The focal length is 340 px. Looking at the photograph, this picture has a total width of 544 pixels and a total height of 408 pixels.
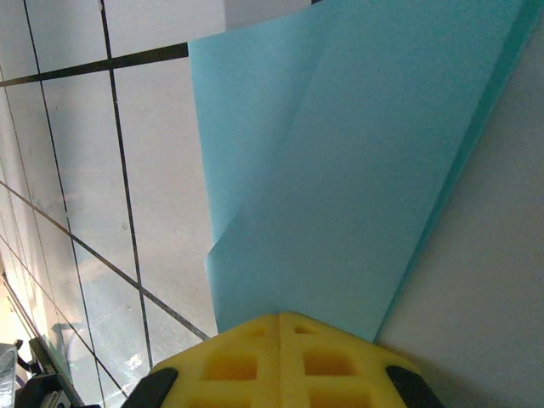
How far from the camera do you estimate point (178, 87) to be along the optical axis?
103 mm

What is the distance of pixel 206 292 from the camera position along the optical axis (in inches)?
4.70

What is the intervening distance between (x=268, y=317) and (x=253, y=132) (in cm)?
4.7

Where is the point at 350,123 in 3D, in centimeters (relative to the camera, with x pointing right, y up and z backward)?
(1.6, 1.7, -6.7)

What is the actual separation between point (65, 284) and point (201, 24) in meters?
0.26

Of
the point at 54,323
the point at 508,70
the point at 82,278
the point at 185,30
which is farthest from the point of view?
the point at 54,323

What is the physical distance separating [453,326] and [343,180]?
3.4 cm

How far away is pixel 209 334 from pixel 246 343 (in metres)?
0.06

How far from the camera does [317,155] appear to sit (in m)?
0.07

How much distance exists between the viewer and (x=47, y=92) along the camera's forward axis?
19.3 centimetres

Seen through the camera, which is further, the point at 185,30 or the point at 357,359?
the point at 185,30

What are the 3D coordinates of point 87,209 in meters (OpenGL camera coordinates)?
(-0.104, -0.001, -0.189)

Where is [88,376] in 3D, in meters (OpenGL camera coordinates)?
(-0.159, -0.147, -0.289)

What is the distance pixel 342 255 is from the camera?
0.246ft

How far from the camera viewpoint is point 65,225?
22.9cm

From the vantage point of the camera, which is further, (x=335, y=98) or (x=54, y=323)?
(x=54, y=323)

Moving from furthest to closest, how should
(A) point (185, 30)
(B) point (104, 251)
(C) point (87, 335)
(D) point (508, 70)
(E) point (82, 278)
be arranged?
(C) point (87, 335)
(E) point (82, 278)
(B) point (104, 251)
(A) point (185, 30)
(D) point (508, 70)

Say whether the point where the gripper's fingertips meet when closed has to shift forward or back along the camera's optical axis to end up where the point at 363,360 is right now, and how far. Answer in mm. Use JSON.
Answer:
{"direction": "back", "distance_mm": 28}

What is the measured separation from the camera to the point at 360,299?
0.243 ft

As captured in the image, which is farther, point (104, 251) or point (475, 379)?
point (104, 251)

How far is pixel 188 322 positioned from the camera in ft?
0.44

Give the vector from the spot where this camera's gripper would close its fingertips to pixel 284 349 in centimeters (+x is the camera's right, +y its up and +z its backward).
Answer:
(0.1, 0.5, 2.3)

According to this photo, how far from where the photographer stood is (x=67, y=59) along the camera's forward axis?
6.32 inches

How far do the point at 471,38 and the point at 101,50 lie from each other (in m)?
0.14

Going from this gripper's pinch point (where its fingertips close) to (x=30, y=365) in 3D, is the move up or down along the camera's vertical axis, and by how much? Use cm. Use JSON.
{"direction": "down", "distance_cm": 17.6}

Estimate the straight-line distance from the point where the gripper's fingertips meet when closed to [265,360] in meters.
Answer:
0.03
